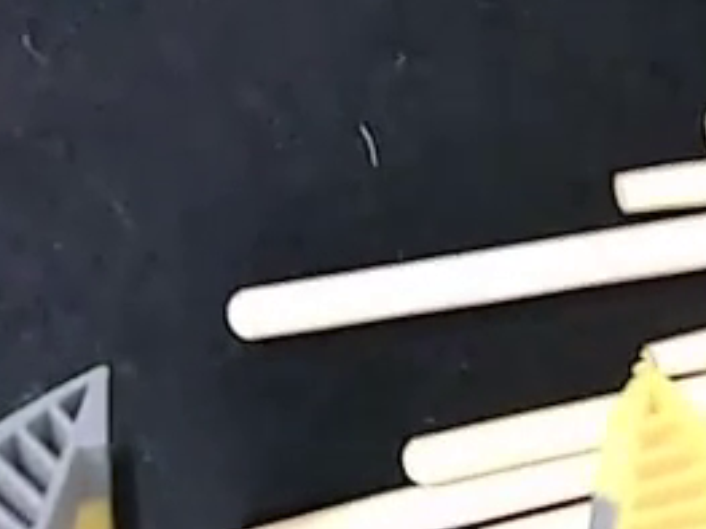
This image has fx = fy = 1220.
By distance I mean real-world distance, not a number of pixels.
The Euclidean distance from the point at (548, 143) to the point at (532, 353) measures 25 millimetres.
Looking at the point at (221, 151) and the point at (92, 490), the camera sits closer to the point at (92, 490).
Measured from the camera, the point at (548, 143) is 147 millimetres away.
Going straight from the point at (591, 124) to the point at (377, 119) covers 25 millimetres.
